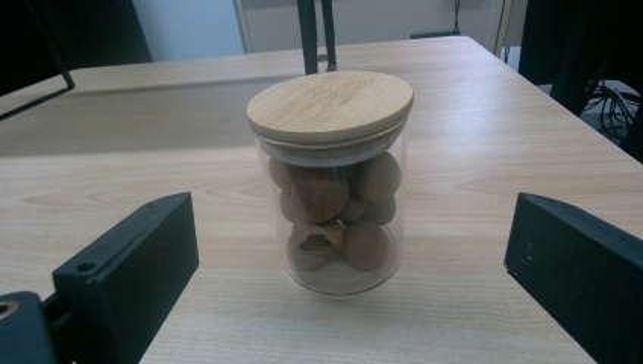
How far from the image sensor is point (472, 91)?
35.9 cm

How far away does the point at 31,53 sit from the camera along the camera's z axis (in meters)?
1.312

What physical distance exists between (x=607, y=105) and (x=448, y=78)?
62.13 inches

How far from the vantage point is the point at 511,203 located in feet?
0.646

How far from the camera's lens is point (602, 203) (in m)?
0.190

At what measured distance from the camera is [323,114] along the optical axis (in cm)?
12.5

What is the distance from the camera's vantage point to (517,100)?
0.326 m

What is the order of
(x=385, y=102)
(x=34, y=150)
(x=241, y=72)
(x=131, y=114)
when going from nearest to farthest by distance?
(x=385, y=102) → (x=34, y=150) → (x=131, y=114) → (x=241, y=72)

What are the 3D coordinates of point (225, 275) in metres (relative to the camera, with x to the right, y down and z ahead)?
(-0.049, 0.048, 0.170)

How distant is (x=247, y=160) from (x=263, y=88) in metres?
0.201

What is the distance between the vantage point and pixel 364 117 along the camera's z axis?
0.389ft

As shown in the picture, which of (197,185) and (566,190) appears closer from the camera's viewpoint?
(566,190)

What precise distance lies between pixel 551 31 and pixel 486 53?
1021mm

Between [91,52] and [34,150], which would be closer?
[34,150]

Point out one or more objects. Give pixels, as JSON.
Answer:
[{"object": "clear glass jar", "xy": [331, 205]}]

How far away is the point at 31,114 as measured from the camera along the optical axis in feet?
1.466

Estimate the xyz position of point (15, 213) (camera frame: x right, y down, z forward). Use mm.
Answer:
(-219, 23, 235)
